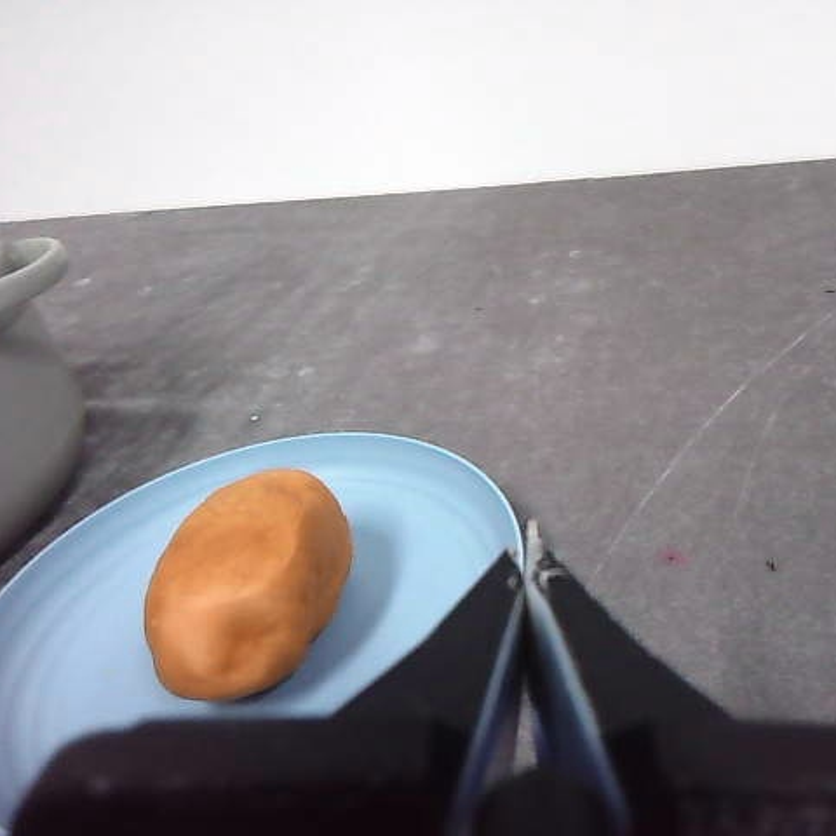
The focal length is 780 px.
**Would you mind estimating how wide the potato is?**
5.8 cm

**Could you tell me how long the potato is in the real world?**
8.4 cm

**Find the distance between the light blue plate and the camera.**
28.7 cm

